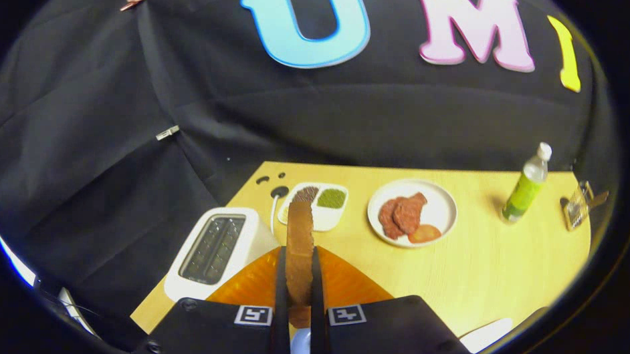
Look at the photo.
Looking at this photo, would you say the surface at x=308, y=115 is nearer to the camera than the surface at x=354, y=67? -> No.
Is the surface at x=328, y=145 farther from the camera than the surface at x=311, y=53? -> Yes.
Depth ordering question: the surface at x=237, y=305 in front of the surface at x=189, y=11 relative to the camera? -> Yes.
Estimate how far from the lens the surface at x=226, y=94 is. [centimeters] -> 65.7
